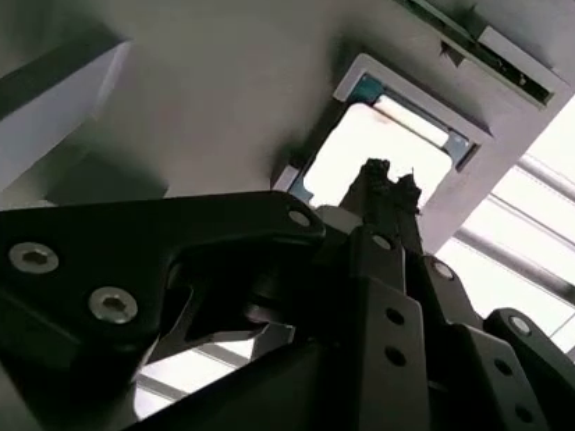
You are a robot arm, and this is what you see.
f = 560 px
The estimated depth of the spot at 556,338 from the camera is 25cm.
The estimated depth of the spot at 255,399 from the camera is 7cm.
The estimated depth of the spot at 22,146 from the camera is 15cm.
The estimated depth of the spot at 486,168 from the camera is 21cm.
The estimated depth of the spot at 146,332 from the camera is 7cm.
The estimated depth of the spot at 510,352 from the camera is 10cm.
